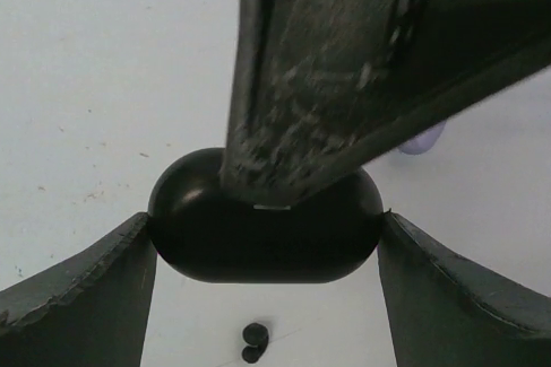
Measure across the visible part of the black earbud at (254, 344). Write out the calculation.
True size ≈ 2.7 cm
Opposite edges: (254, 363), (256, 323)
Size in the image = √((256 − 254)² + (363 − 323)²) = 40 px
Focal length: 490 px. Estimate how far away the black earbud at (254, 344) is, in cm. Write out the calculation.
Distance from the camera = focal length × true size / size in the image = 490 × 2.7 / 40 = 33.1 cm
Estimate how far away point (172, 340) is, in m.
0.32
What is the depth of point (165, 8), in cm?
31.5
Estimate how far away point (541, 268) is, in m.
0.53
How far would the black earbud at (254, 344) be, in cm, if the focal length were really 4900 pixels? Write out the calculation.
Distance from the camera = focal length × true size / size in the image = 4900 × 2.7 / 40 = 330.8 cm
